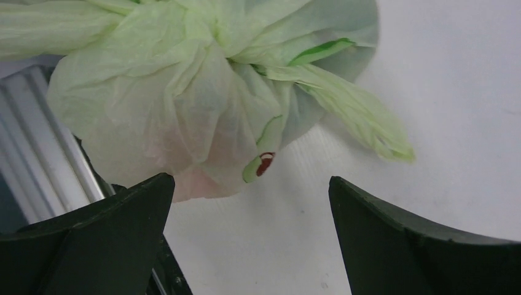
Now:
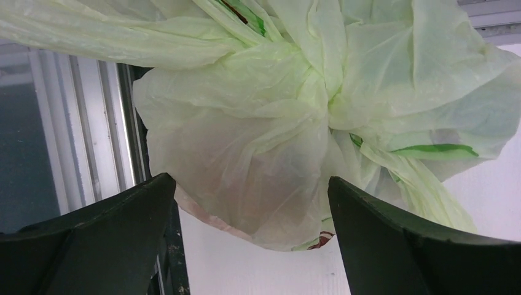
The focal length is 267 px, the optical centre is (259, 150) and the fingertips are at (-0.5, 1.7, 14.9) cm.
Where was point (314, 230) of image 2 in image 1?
[252, 147]
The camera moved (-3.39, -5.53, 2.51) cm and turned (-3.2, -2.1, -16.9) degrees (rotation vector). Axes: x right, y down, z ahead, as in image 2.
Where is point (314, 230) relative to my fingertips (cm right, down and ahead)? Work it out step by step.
Match in image 1: (252, 147)
Lens distortion: small
Without the rotation = (252, 147) rotated by (3.2, 2.1, 16.9) degrees = (265, 132)
Parallax in y = 132 − 230 = -98 px
Pixels from centre = 132 − 150 = -18 px
Depth = (focal length × move down − pixels from centre × move ahead) ÷ parallax = (267 × (-5.53) − (-18) × 2.51) ÷ (-98) = (-1476.51 − (-45.18)) ÷ (-98) = -1431.33 ÷ (-98) = 14.6 cm
Right of the camera = (x − centre x) × depth ÷ focal length = (314 − 259) × 14.6 ÷ 267 = 3.0 cm
Down from the camera = (y − centre y) × depth ÷ focal length = (230 − 150) × 14.6 ÷ 267 = 4.4 cm
Offset = (right, down, depth) − fingertips = (3.0, 4.4, 14.6) − (-0.5, 1.7, 14.9) = (3.5, 2.7, -0.3) cm
If I closed now, would that point be between the fingertips? maybe
